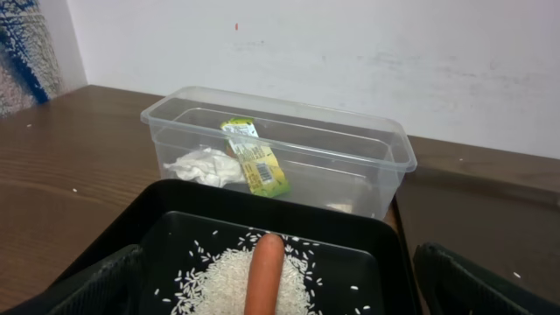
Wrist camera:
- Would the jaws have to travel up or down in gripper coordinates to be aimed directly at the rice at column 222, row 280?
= down
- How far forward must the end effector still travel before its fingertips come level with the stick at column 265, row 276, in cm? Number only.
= 10.2
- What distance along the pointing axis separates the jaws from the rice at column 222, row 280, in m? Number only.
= 0.116
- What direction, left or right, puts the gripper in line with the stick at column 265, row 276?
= left
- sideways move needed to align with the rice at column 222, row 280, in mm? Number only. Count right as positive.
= -55
